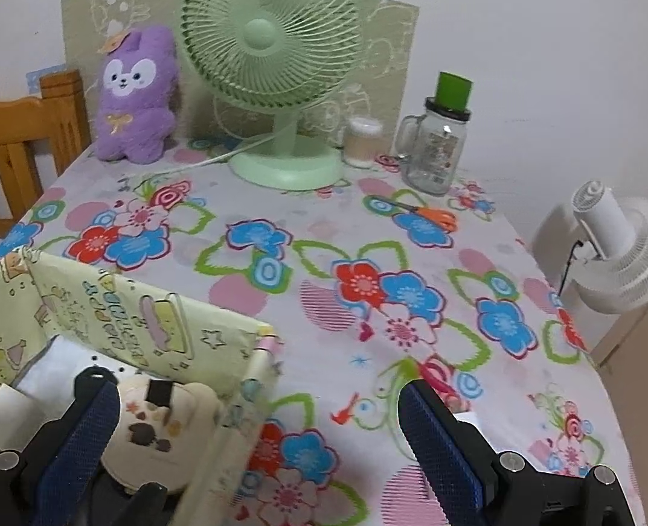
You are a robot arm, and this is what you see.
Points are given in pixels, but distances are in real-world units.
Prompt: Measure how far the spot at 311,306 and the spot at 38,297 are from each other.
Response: 23.1 cm.

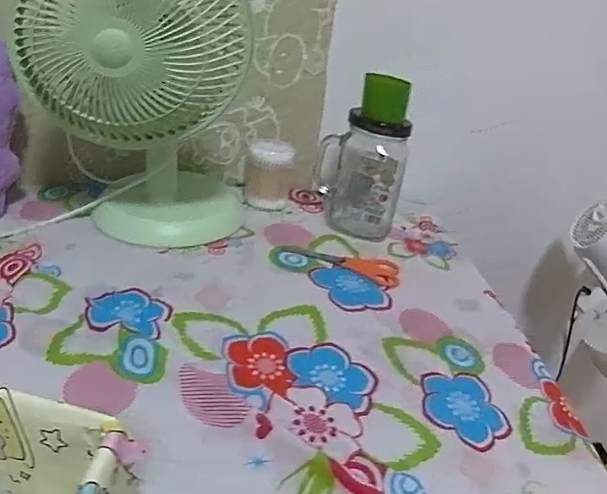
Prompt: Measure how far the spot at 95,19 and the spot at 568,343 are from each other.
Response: 76.9 cm.

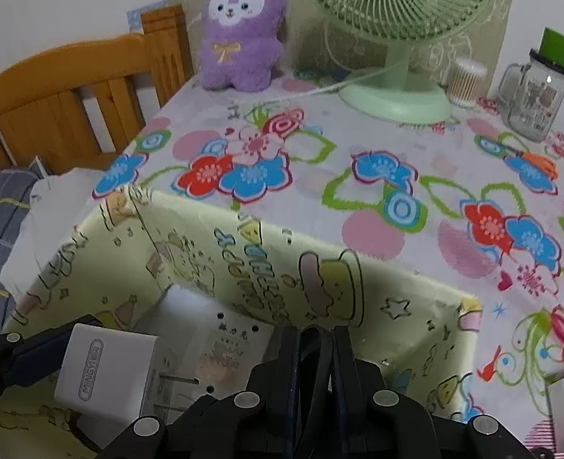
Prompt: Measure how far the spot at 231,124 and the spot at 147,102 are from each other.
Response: 34.0 cm.

